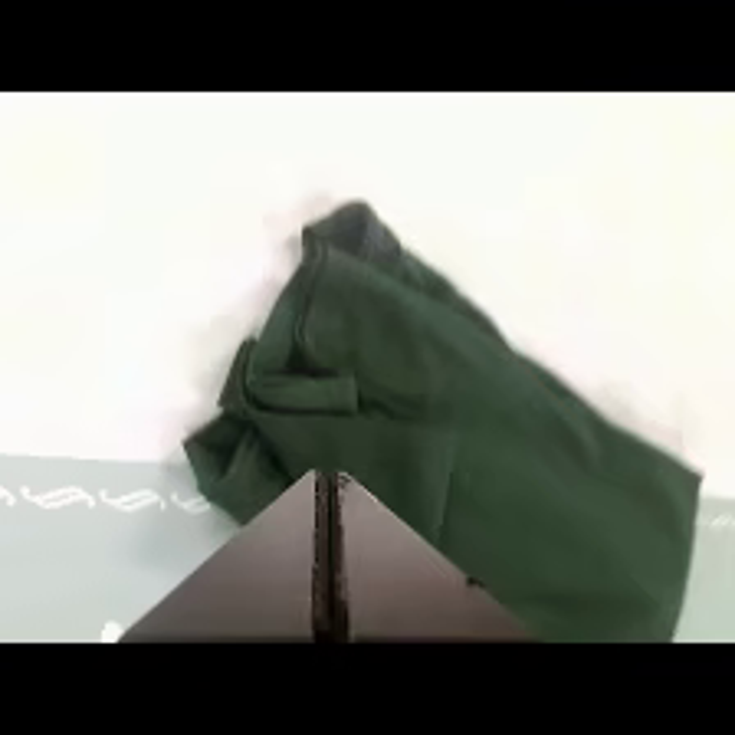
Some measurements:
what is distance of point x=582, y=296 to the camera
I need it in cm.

55.4 centimeters

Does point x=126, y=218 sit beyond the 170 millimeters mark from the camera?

Yes

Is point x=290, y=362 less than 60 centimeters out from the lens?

Yes

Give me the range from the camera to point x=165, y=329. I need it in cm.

39.8 centimeters

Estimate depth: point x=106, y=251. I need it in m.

0.389 meters

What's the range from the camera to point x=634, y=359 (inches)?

22.5 inches

